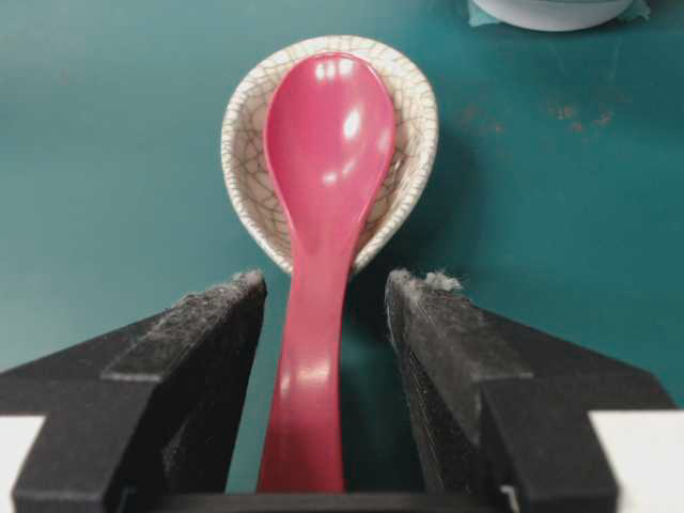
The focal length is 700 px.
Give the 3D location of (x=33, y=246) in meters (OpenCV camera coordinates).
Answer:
(-0.096, -0.006, 0.220)

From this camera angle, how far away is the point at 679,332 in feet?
0.610

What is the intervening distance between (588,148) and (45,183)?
181mm

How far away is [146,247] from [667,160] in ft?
0.545

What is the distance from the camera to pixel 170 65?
26.6cm

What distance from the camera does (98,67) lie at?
0.268 meters

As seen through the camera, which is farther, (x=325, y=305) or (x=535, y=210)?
(x=535, y=210)

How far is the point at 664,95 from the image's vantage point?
0.236 metres

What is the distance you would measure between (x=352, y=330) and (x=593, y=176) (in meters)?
0.093

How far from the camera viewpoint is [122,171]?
0.774 ft

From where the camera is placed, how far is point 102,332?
20.0cm

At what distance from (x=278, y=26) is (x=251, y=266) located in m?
0.116

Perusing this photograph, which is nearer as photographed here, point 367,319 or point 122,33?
point 367,319

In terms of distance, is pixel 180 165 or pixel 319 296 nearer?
pixel 319 296

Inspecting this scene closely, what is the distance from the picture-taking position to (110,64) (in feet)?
0.883

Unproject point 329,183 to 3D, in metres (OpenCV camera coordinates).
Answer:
(-0.002, -0.024, 0.199)

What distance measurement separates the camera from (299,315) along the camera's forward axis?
160mm
